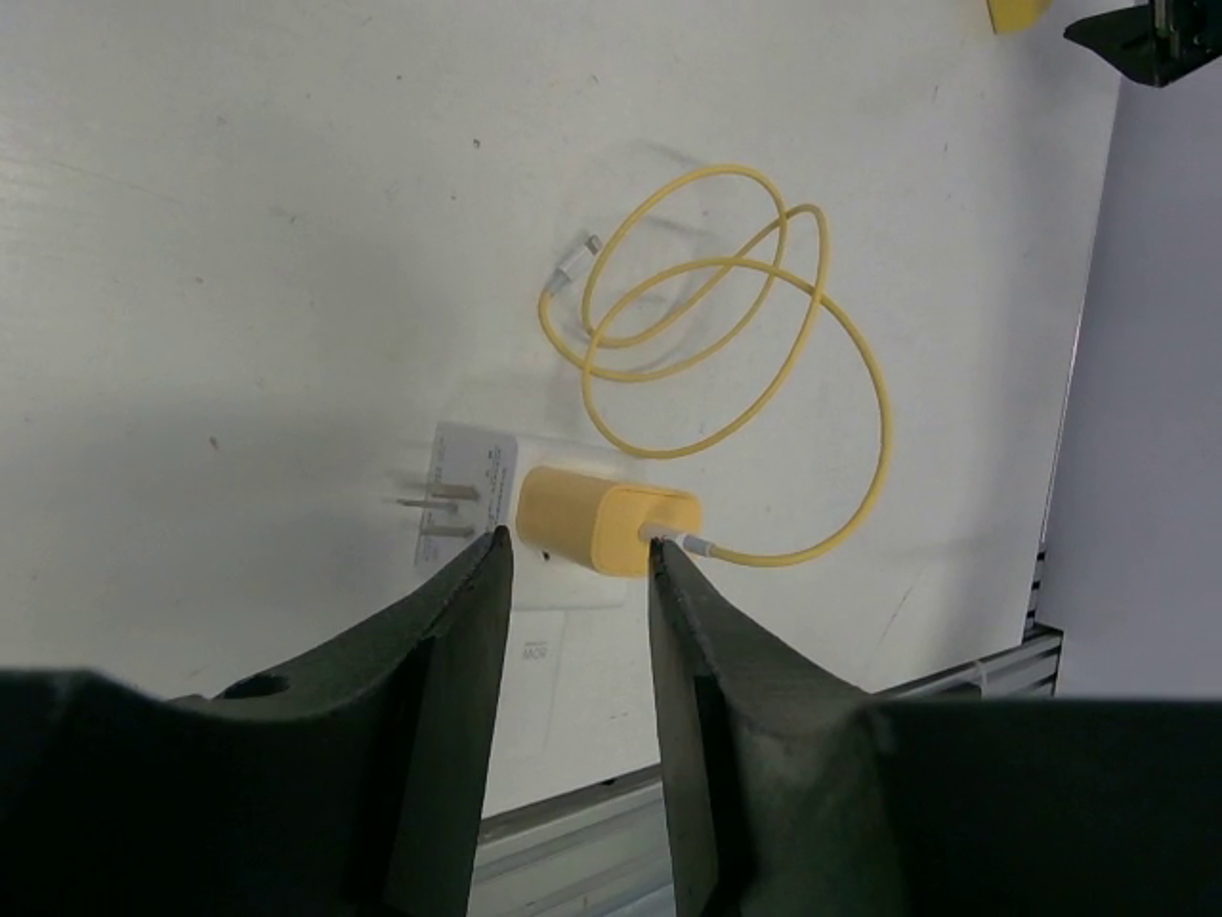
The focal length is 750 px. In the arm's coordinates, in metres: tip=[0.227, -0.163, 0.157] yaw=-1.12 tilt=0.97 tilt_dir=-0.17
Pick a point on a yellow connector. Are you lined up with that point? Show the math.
Yellow connector: pixel (579, 516)
Going straight down, the gripper lands at: (317, 464)
Error right in the image ≈ 0.043 m
Error up in the image ≈ -0.008 m
Image right, in the arm's axes = (cos(yaw), sin(yaw)) = (cos(-1.12), sin(-1.12)) = (0.436, -0.900)
Image up, in the arm's axes = (-sin(yaw), cos(yaw)) = (0.900, 0.436)
Move = error right * image right + error up * image up = 0.043 * (0.436, -0.900) + (-0.008) * (0.900, 0.436) = (0.012, -0.042) m
Target = tip + move = (0.227, -0.163) + (0.012, -0.042) = (0.239, -0.205) m
Length of the move = sqrt(0.012^2 + (-0.042)^2) = 0.044 m
Lined up (within 0.02 m)? 0.044 >= 0.02, so no
